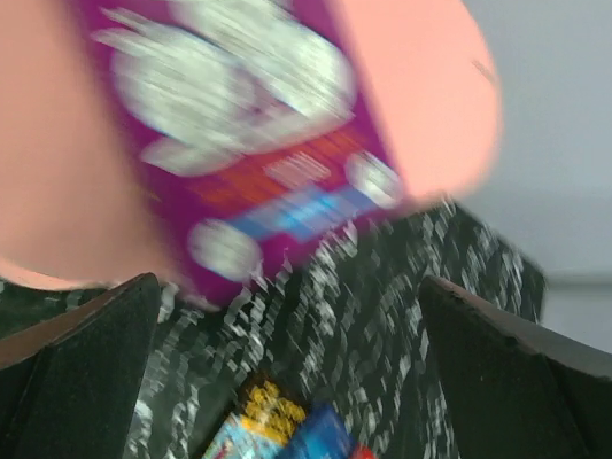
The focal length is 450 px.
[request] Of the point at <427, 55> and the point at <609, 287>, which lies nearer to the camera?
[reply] It's the point at <427, 55>.
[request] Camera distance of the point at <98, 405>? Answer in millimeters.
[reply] 99 mm from the camera.
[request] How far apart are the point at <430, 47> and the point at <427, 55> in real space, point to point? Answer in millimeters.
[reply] 8 mm or so.
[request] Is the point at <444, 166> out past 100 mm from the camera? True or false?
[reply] True.
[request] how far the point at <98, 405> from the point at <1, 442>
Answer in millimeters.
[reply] Somewhere around 33 mm.
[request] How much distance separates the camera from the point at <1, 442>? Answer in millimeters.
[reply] The point at <1, 442> sits about 67 mm away.
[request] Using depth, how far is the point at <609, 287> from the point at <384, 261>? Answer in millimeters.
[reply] Around 546 mm.
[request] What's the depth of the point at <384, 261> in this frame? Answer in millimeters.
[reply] 779 mm.
